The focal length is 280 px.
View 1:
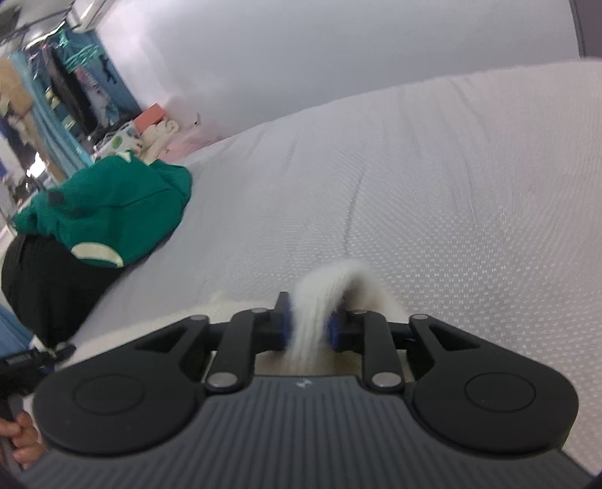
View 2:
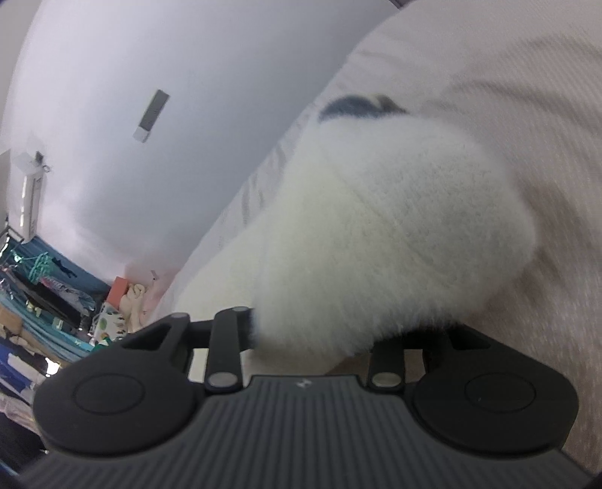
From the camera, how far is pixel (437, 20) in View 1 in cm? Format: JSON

{"value_cm": 87.3}

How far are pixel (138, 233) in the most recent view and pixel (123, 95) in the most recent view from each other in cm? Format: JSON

{"value_cm": 91.4}

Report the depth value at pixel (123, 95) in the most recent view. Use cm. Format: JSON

{"value_cm": 117.3}

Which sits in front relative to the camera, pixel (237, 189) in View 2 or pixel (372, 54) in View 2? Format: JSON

{"value": "pixel (372, 54) in View 2"}

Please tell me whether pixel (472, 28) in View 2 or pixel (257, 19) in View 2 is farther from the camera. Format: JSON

{"value": "pixel (257, 19) in View 2"}

